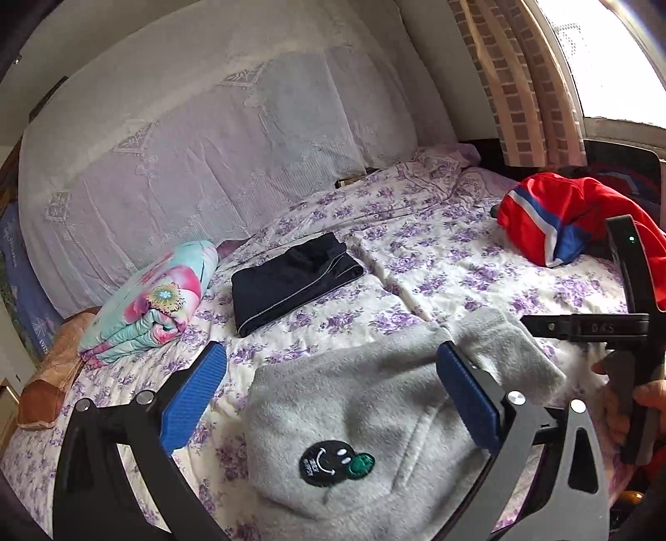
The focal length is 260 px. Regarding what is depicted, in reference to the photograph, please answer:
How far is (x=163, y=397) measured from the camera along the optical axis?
0.212 feet

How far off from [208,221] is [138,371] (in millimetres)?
564

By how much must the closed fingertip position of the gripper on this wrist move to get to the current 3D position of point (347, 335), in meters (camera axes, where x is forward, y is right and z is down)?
(0.219, 0.023, 0.052)

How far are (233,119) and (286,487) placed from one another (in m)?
0.918

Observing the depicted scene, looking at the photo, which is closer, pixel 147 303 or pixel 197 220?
pixel 147 303

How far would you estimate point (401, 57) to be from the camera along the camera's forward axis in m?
0.713

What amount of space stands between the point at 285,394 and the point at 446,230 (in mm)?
516

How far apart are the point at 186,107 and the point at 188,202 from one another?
352 mm

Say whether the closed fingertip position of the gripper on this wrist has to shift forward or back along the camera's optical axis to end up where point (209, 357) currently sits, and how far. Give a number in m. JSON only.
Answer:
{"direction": "back", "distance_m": 0.038}

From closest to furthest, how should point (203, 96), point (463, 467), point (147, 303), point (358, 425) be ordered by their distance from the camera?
1. point (463, 467)
2. point (358, 425)
3. point (147, 303)
4. point (203, 96)

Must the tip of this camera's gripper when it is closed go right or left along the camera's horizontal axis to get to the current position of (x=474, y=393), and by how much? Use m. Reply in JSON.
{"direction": "right", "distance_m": 0.050}

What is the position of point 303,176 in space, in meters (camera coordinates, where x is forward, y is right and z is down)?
(0.790, -0.090, -0.312)

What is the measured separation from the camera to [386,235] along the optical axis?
63.2cm

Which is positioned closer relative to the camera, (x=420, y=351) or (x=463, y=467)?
(x=463, y=467)

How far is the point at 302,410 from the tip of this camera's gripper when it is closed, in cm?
9.2

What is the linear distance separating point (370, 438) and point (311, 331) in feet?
0.806

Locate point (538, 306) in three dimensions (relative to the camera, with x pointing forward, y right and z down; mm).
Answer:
(253, 272, 44)

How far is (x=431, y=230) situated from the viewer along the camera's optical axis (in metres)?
0.585

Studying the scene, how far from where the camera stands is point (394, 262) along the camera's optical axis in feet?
1.606

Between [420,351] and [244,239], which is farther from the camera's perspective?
[244,239]

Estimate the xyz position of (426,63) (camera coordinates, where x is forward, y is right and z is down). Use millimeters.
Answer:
(739, 392, -863)

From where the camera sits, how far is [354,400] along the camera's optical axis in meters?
0.176

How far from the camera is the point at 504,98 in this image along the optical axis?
468 millimetres

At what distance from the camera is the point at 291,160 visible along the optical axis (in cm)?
76.8

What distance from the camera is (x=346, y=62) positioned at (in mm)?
682

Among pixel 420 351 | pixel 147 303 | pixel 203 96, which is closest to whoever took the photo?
pixel 420 351

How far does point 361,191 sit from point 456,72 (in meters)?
0.641
